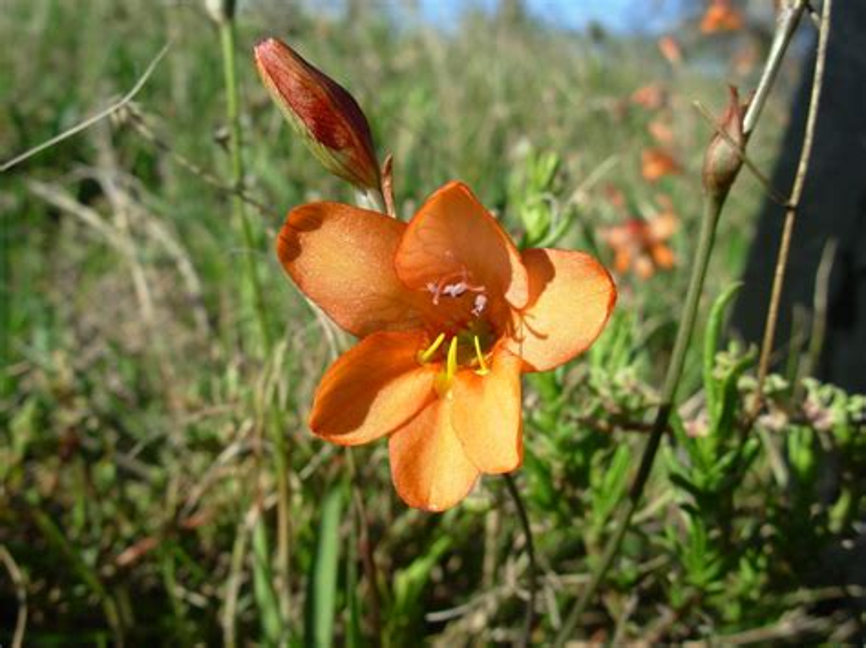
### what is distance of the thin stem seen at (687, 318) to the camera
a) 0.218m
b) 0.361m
a

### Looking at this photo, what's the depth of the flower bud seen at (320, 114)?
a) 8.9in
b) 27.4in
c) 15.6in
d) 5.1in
a

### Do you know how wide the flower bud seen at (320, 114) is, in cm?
1.0cm

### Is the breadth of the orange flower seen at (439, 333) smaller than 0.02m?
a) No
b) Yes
a

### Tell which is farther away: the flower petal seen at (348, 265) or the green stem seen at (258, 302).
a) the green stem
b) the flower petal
a

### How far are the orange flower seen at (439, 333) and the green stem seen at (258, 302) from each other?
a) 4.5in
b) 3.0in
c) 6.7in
b

